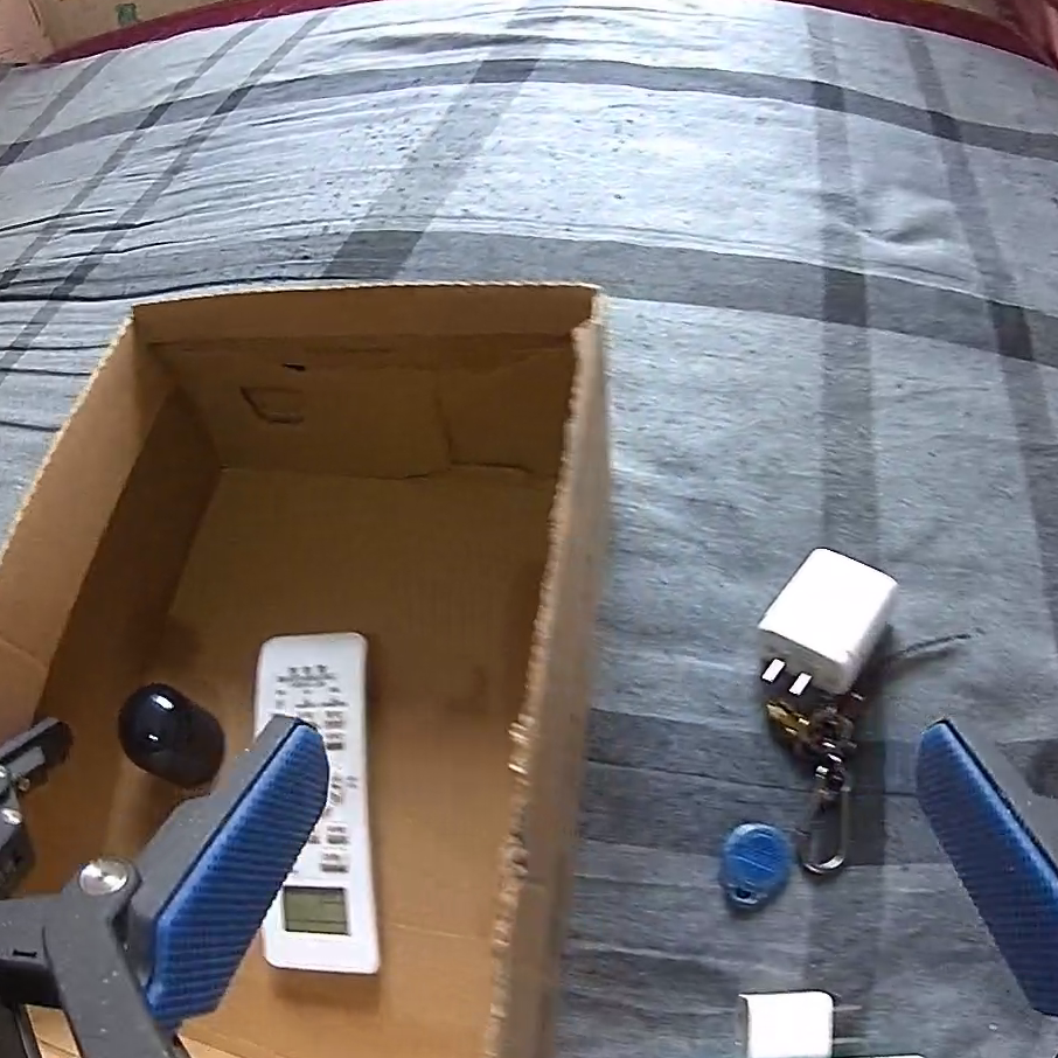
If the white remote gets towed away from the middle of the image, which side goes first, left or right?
Left.

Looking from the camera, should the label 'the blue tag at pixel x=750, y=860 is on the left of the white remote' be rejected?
Yes.

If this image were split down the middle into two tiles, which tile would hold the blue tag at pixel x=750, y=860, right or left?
Right.

